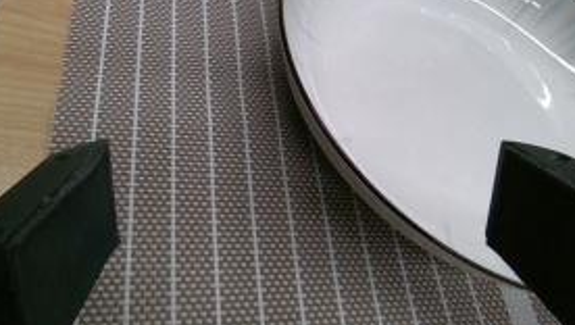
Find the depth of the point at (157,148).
14.7 centimeters
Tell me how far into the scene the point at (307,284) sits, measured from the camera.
14.2 centimeters
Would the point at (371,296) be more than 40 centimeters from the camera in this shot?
no
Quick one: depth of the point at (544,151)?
8.8 centimeters
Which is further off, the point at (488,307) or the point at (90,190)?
the point at (488,307)
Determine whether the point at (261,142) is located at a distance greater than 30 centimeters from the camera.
no
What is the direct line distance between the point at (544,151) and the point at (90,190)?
8.4 centimeters
